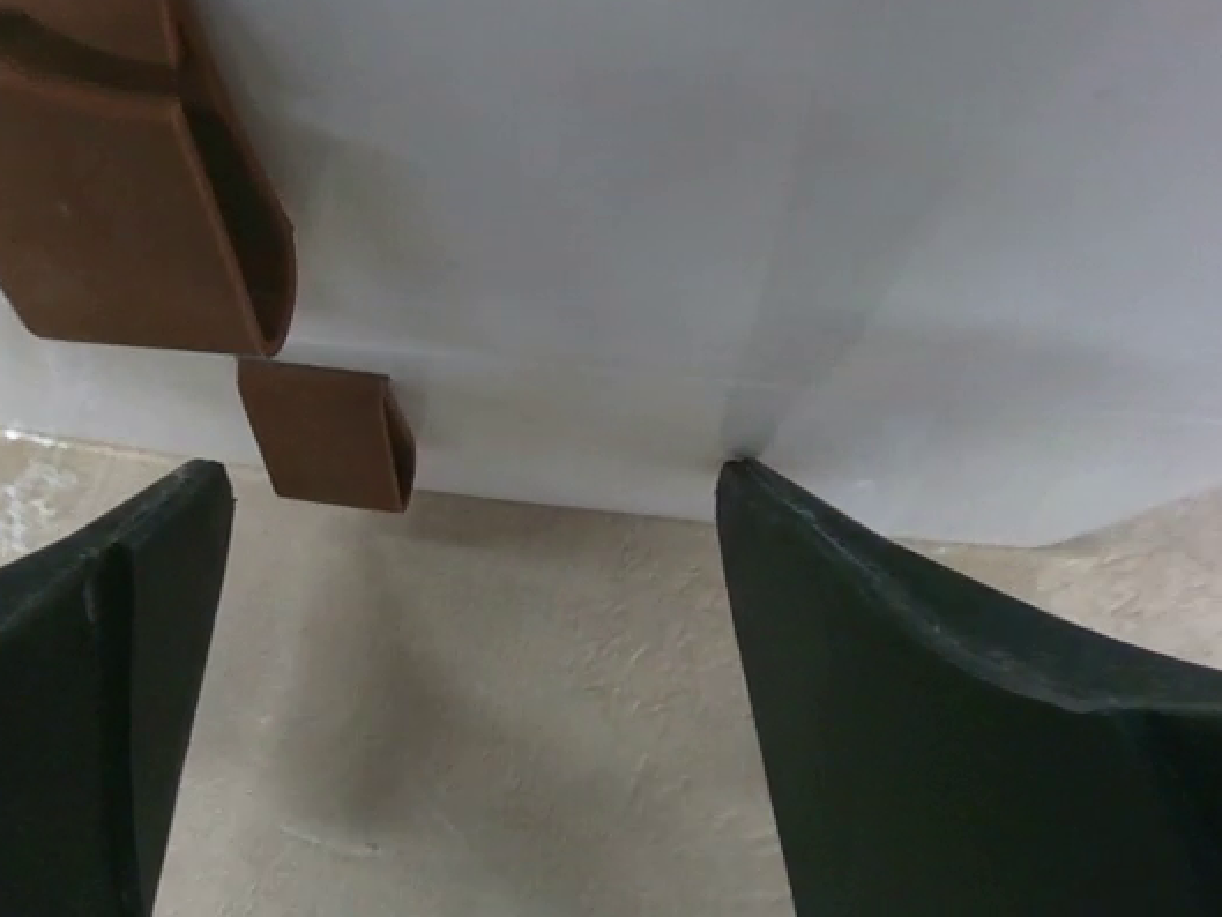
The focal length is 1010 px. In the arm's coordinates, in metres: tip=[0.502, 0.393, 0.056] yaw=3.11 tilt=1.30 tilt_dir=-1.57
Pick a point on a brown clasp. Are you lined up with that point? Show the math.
Brown clasp: pixel (98, 155)
Spot straight below the gripper: (472, 481)
Gap right in the image ~ -0.017 m
Gap up in the image ~ -0.006 m, after correcting for the viewing angle (in raw pixels, the point is above the landing spot)
Image right, in the arm's axes = (cos(yaw), sin(yaw)) = (cos(3.11), sin(3.11)) = (-1.000, 0.032)
Image up, in the arm's axes = (-sin(yaw), cos(yaw)) = (-0.032, -1.000)
Move = gap right * image right + gap up * image up = -0.017 * (-1.000, 0.032) + (-0.006) * (-0.032, -1.000) = (0.017, 0.005) m
Target = tip + move = (0.502, 0.393) + (0.017, 0.005) = (0.519, 0.398) m
Length of the move = sqrt(0.017**2 + 0.005**2) = 0.018 m
Lined up (within 0.02 m)? 0.018 < 0.02, so yes
